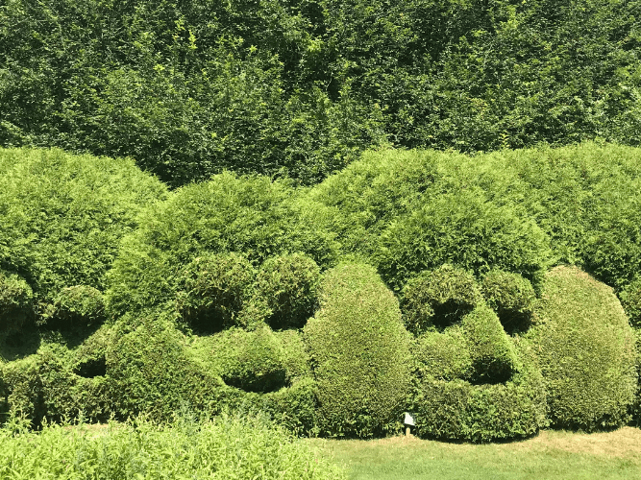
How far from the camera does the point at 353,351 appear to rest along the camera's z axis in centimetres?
978

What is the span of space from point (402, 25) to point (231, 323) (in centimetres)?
1293

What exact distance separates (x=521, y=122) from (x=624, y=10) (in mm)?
8002

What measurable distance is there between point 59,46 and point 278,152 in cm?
675

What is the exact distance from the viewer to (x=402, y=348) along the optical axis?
9984 millimetres

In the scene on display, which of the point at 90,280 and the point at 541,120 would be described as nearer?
the point at 90,280

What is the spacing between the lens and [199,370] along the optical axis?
9595 millimetres

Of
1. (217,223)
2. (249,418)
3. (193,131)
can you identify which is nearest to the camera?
(249,418)

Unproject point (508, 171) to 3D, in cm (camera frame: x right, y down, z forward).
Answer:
(321, -117, 1197)

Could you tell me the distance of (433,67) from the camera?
1960 centimetres

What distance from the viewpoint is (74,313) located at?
1049 cm

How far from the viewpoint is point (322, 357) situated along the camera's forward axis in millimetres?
9844

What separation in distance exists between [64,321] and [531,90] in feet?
44.0

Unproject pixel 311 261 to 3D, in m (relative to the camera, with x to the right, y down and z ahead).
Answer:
(-0.13, 0.32, 10.37)

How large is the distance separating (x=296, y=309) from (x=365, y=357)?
4.18ft

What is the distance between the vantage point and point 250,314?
1005 cm

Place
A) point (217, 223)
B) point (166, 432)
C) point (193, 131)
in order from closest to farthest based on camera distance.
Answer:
1. point (166, 432)
2. point (217, 223)
3. point (193, 131)

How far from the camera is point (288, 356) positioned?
32.3ft

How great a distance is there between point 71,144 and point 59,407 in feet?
29.0

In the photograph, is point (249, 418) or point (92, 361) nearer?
point (249, 418)

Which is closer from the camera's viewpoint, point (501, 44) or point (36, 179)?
point (36, 179)

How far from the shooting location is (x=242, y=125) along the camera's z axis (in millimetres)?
17123

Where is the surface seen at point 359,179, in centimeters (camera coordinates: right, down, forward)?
(65, -101, 1166)
